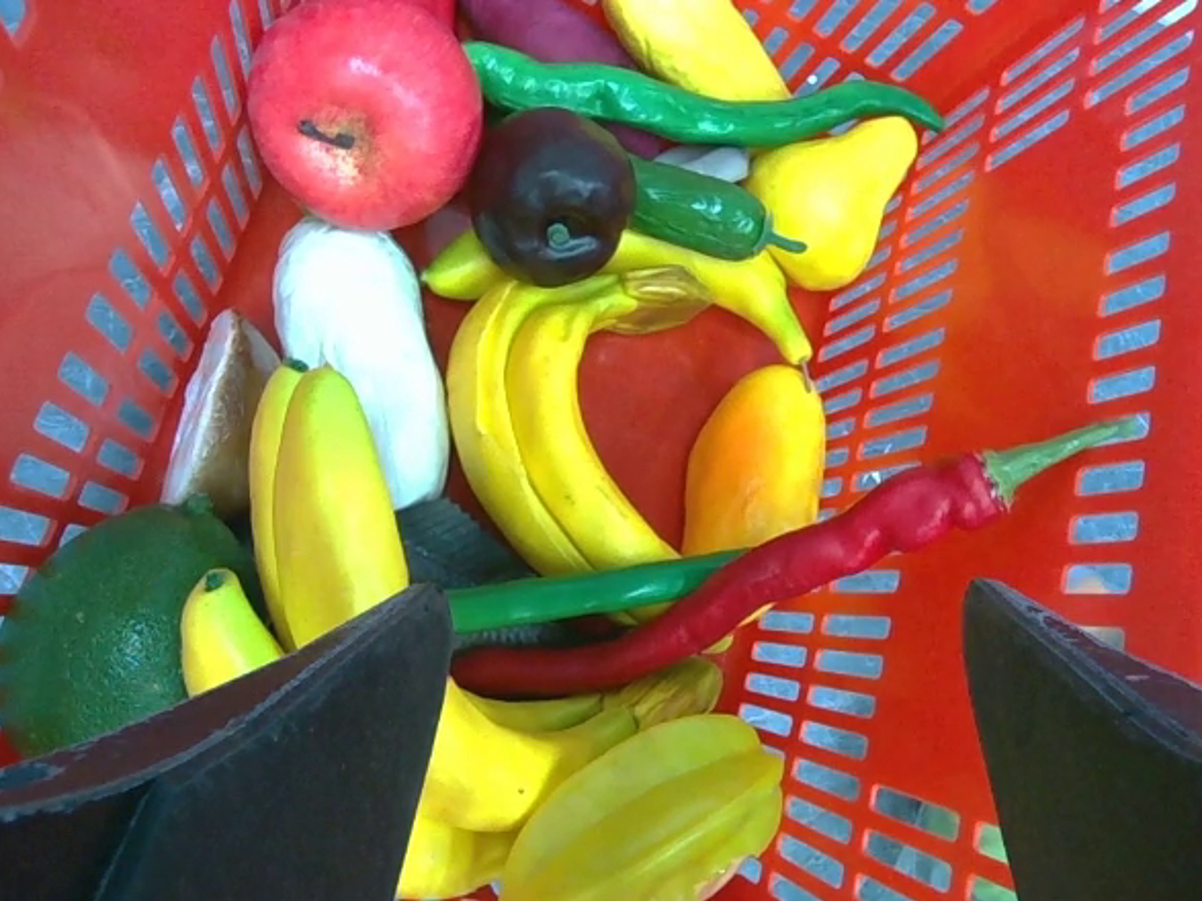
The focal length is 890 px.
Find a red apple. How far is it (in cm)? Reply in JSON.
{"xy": [365, 101], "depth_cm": 28.5}
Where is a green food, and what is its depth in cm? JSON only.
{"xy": [89, 646], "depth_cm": 23.5}
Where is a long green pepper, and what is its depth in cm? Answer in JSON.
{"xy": [613, 93], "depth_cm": 36.6}
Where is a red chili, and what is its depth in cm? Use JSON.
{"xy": [945, 496], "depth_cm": 27.8}
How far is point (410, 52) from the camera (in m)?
0.288
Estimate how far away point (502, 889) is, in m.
0.261
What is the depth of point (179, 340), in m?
0.312
